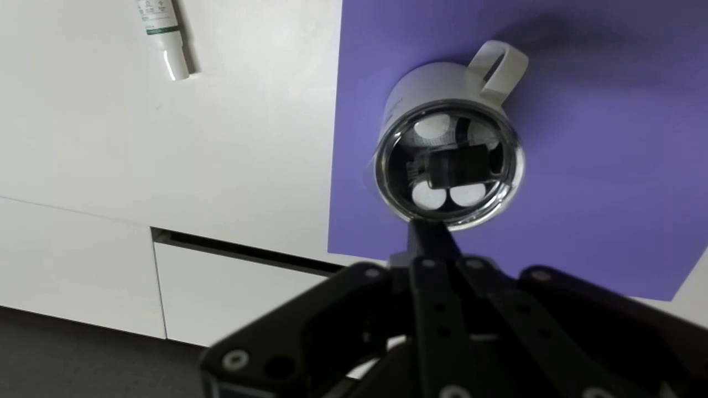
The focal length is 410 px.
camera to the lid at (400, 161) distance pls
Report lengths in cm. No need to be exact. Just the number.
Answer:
24
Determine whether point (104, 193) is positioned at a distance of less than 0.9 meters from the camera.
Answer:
yes
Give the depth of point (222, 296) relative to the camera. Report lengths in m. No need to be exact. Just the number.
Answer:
0.45
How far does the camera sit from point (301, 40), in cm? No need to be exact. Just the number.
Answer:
30
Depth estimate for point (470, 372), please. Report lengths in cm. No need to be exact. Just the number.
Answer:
7
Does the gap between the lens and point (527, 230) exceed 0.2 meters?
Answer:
yes
